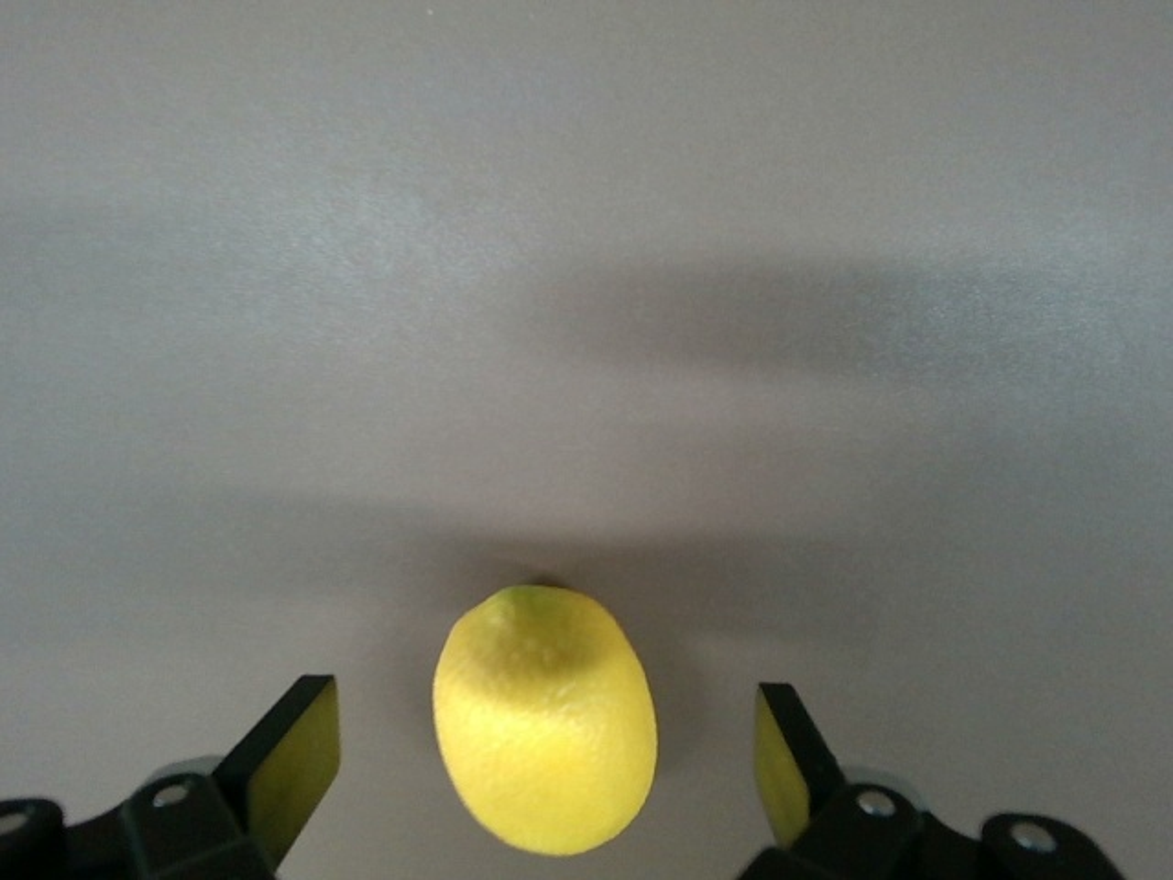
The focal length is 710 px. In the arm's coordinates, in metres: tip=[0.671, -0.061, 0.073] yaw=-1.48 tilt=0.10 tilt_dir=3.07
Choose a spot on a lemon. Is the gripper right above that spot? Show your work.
Lemon: at (547, 721)
Going straight down, the gripper lands at: (554, 667)
Error right in the picture ≈ -0.002 m
Error up in the picture ≈ -0.012 m
Picture right, in the arm's axes = (cos(yaw), sin(yaw)) = (cos(-1.48), sin(-1.48)) = (0.091, -0.996)
Picture up, in the arm's axes = (-sin(yaw), cos(yaw)) = (0.996, 0.091)
Move = error right · picture right + error up · picture up = -0.002 · (0.091, -0.996) + (-0.012) · (0.996, 0.091) = (-0.012, 0.001) m
New position = tip + move = (0.671, -0.061) + (-0.012, 0.001) = (0.659, -0.060) m
Distance to move = √((-0.012)² + 0.001²) = 0.012 m
Lined up (within 0.02 m)? 0.012 < 0.02, so yes
